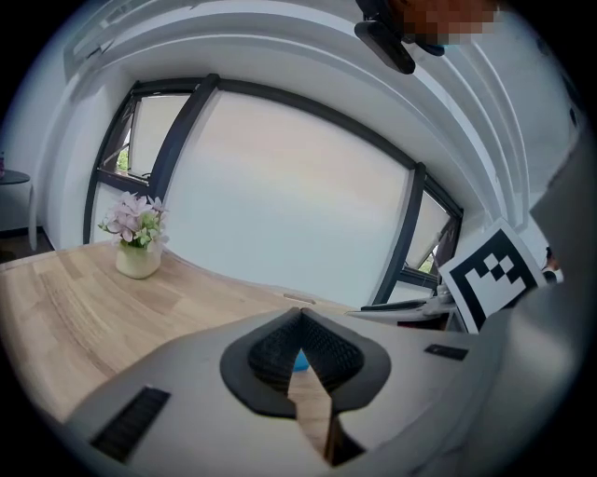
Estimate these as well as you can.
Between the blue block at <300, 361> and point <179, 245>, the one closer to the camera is the blue block at <300, 361>.
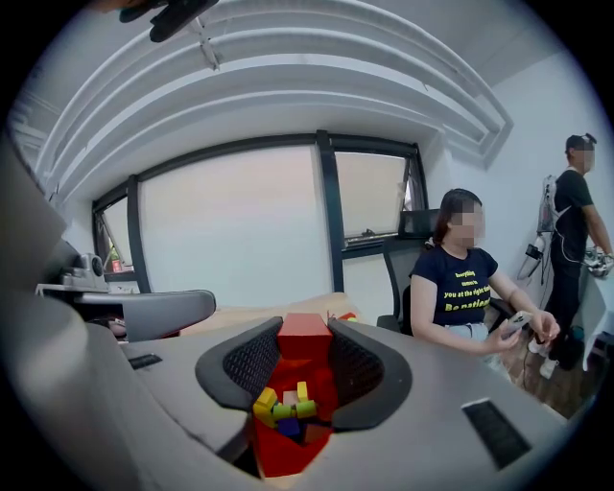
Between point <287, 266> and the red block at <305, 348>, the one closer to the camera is the red block at <305, 348>.
